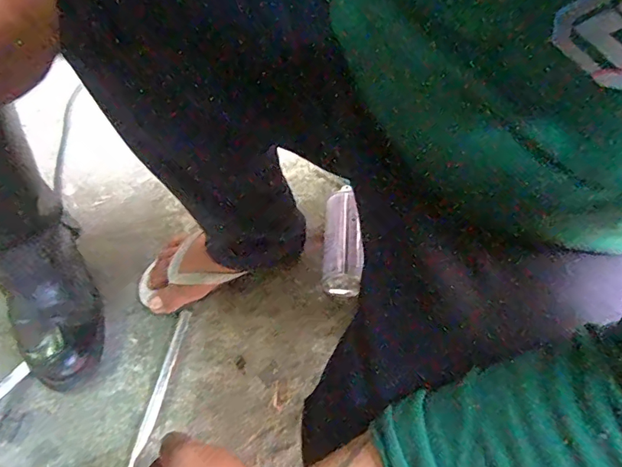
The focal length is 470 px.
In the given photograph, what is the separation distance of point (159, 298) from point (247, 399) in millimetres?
193

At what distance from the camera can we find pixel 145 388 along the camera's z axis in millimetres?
634

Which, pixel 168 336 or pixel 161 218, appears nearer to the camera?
pixel 168 336

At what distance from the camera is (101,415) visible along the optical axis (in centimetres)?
61.4

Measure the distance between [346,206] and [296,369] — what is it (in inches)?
10.26

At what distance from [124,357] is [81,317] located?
8.1 centimetres

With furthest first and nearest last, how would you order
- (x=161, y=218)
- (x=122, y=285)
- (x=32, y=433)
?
(x=161, y=218)
(x=122, y=285)
(x=32, y=433)

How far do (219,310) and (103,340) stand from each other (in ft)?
0.54

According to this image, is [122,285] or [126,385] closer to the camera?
[126,385]

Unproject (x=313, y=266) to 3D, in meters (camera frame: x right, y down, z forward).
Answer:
(0.003, 0.052, 0.742)

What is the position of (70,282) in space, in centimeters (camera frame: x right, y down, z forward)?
(-33.6, 6.9, 65.2)

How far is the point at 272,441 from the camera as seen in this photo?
60.8cm

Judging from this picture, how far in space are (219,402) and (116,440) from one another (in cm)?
13.8

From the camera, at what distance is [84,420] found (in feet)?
2.00

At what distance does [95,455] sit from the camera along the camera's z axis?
1.924 ft

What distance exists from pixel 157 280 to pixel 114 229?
0.482 feet

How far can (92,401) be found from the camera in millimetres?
625

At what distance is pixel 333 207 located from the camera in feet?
2.47

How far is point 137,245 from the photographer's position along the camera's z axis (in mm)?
752

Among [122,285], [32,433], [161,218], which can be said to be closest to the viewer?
[32,433]

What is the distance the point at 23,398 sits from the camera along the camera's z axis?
0.61 metres

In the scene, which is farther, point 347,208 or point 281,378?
point 347,208

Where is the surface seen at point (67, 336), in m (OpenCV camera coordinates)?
(-0.326, 0.137, 0.622)
